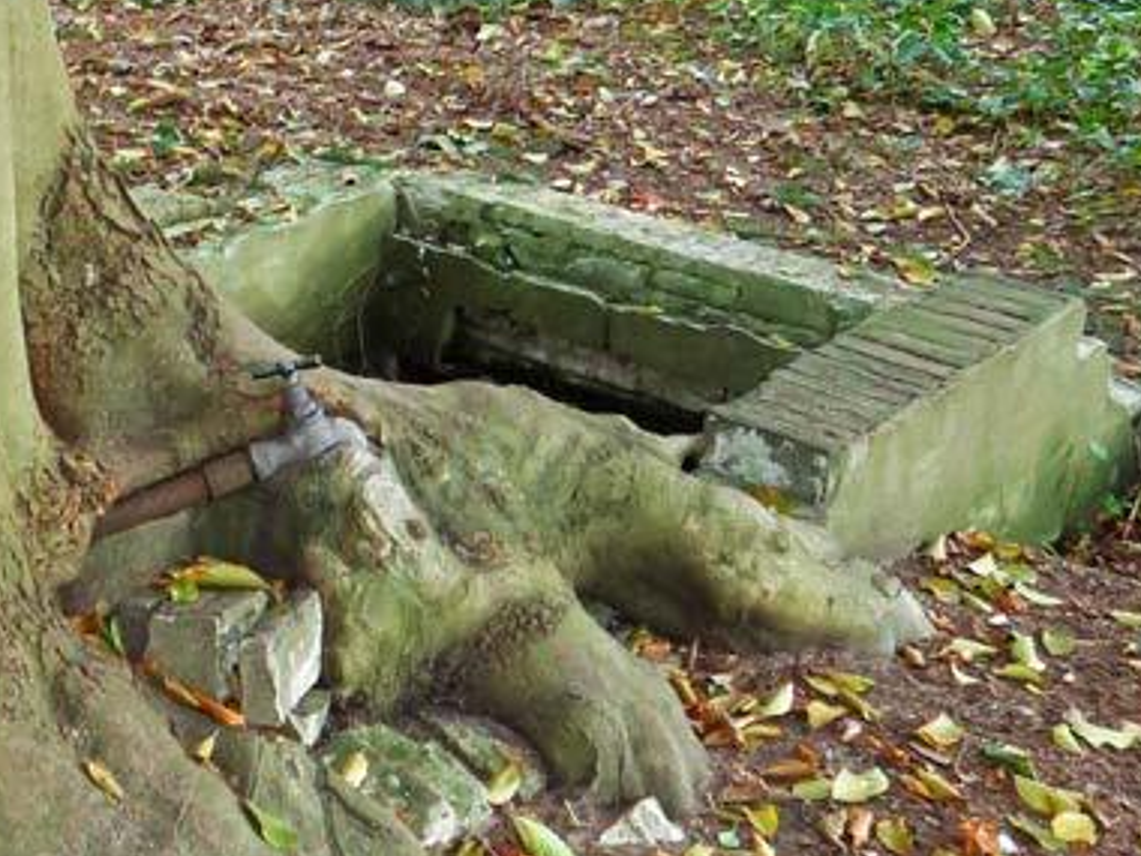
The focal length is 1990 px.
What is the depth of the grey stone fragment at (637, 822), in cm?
329.1
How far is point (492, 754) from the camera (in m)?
3.393
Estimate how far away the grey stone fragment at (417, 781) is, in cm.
328.5
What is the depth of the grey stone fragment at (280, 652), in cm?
321.7
